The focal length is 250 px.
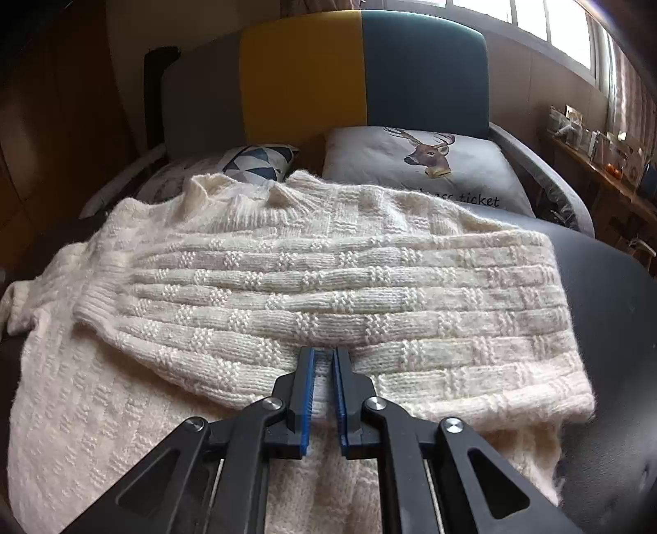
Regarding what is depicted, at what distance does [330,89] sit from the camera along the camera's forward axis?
1.784 ft

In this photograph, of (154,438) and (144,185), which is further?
(144,185)

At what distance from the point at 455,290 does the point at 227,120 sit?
2.763 ft

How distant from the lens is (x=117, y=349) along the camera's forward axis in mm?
132

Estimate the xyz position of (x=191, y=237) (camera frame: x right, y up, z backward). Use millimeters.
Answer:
(-108, 42, -186)

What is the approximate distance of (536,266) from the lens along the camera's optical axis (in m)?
0.12

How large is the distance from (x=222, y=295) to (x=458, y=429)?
0.456 ft

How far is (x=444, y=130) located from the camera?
0.55 metres

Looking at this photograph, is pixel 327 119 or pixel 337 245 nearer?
pixel 337 245

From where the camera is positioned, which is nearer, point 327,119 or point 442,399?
point 442,399

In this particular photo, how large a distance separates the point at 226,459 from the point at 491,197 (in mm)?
588

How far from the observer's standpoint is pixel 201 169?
559 mm

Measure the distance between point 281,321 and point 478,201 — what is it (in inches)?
19.97

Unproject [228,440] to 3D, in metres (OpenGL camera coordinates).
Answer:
(-0.029, -0.047, -0.064)

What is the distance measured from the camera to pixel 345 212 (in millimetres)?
195

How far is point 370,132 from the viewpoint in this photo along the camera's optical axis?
1.713ft

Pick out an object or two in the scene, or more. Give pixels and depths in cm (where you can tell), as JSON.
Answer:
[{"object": "deer cushion", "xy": [427, 164], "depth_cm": 45.6}, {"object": "dark table", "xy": [616, 311]}, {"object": "cream knitted sweater", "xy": [311, 287], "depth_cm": 14.0}, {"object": "triangle-pattern cushion", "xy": [258, 162], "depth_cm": 56.0}, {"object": "cluttered shelf", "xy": [604, 156]}]

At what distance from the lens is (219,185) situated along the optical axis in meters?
0.24
